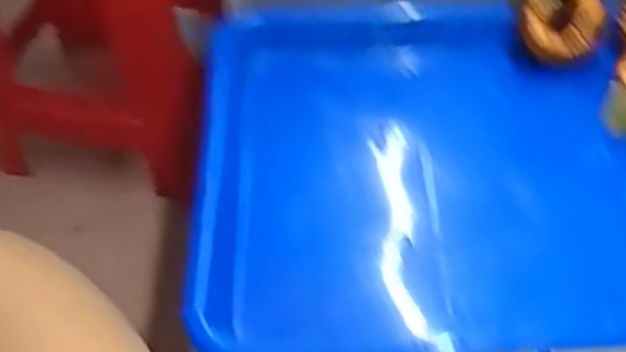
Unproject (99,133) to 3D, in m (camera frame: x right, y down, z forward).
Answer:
(-0.349, -0.071, 1.309)

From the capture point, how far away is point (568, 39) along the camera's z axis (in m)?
0.465

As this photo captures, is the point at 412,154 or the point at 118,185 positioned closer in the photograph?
the point at 412,154

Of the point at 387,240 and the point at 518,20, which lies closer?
the point at 387,240

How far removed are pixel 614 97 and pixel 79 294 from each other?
0.310 meters

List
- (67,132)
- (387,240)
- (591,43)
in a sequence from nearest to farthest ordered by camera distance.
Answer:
(387,240) < (591,43) < (67,132)

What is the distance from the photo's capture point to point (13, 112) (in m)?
1.307

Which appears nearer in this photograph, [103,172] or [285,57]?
[285,57]

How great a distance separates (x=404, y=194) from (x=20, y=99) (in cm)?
100.6

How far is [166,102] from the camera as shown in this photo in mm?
1357

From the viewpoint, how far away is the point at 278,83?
0.476 m

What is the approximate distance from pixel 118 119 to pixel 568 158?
98.6cm

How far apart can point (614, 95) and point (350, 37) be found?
16.6 cm

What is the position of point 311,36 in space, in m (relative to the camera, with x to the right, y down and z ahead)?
(-0.001, -0.088, 0.489)

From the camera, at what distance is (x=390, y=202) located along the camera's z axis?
424mm

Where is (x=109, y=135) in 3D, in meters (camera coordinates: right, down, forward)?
(-0.335, -0.067, 1.316)

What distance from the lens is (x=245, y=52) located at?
49.0 centimetres

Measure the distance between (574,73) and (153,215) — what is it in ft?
3.434

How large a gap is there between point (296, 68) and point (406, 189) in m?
0.113

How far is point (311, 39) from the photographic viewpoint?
0.489 meters

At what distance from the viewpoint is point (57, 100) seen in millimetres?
1271

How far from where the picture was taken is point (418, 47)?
1.599 feet

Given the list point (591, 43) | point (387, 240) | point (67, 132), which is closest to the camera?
point (387, 240)
